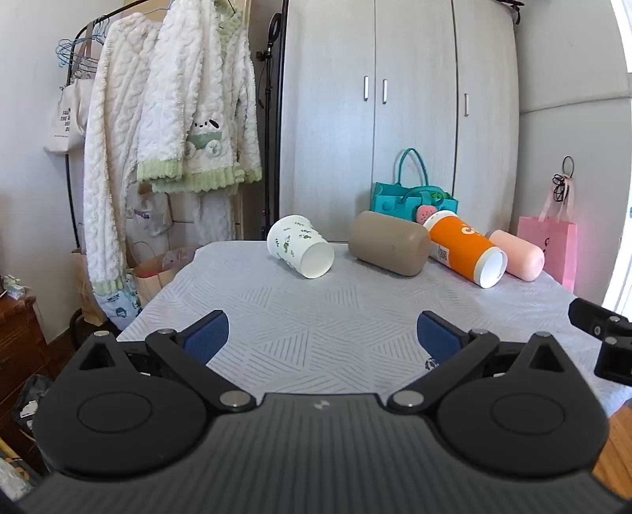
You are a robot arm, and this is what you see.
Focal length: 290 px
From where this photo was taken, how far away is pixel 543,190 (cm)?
93.7 centimeters
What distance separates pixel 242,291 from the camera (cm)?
33.5 centimeters
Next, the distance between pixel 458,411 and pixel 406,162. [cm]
110.7 centimeters
